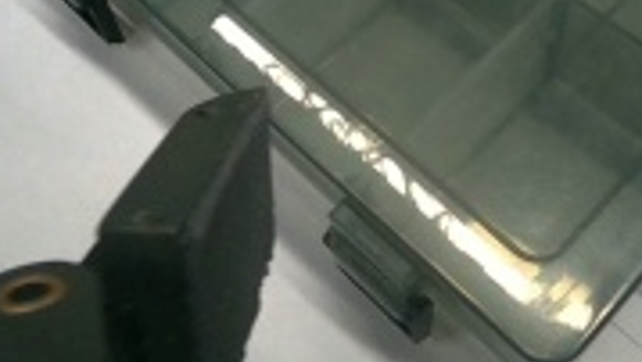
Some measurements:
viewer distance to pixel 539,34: 16.7 centimeters
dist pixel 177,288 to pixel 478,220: 8.2 centimeters
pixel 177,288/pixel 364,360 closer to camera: pixel 177,288
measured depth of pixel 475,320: 14.1 centimeters
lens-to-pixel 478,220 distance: 14.2 centimeters
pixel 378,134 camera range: 15.3 centimeters
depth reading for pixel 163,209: 7.5 centimeters
